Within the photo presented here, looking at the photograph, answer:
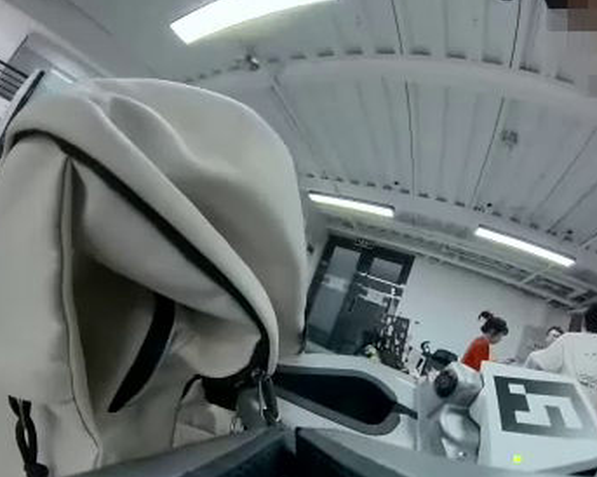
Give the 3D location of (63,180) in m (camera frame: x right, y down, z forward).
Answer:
(-0.088, -0.027, 0.082)

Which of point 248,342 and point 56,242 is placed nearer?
point 56,242

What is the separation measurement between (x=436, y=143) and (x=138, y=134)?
2.837 meters

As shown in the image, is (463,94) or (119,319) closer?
(119,319)

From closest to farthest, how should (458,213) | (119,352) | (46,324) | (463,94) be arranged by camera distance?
(46,324) → (119,352) → (463,94) → (458,213)

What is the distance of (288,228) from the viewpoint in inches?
6.42

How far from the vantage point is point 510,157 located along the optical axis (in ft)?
6.804

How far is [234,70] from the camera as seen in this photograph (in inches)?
97.60

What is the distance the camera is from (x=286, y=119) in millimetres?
2998

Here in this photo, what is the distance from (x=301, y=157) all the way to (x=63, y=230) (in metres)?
3.788

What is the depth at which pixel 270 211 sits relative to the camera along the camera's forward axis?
5.95 inches

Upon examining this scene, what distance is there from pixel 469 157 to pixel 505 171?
385 mm

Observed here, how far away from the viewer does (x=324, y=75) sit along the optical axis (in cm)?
202.4

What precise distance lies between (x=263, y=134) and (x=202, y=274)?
9.6 centimetres

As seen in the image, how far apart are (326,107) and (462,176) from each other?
61.52 inches

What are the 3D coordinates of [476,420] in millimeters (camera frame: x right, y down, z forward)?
(97, 91, 103)

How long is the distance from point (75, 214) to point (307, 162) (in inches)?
151.98

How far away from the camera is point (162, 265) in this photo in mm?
99

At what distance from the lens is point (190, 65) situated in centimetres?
255.2

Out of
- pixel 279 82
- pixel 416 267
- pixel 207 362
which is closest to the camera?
pixel 207 362

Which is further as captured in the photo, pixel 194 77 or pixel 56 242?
pixel 194 77

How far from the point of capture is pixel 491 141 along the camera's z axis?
2044 millimetres

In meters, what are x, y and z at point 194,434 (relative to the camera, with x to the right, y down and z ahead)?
(-0.070, 0.126, 0.134)
